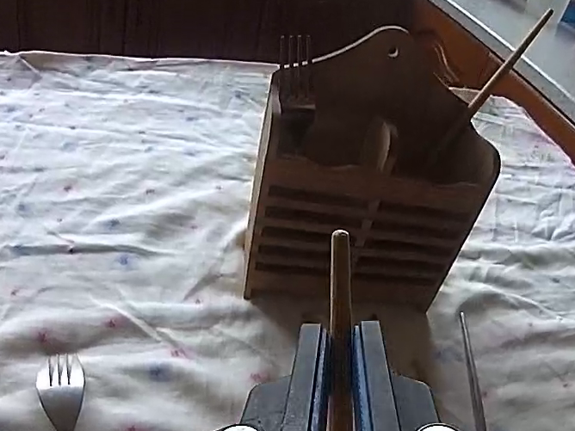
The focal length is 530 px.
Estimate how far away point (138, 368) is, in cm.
29.1
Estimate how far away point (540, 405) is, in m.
0.34
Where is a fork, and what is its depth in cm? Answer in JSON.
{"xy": [60, 382], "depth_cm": 25.9}
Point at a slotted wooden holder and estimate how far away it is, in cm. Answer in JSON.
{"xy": [357, 172], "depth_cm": 31.2}
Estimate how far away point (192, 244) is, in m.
0.39
